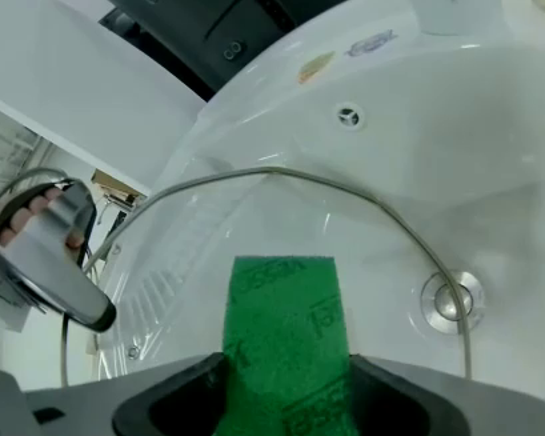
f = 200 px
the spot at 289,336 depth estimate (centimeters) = 8.4
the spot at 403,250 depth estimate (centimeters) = 17.9
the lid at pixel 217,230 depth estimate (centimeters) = 25.3
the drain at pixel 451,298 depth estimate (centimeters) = 13.3
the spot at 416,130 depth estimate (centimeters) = 12.7
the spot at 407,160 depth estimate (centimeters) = 14.9
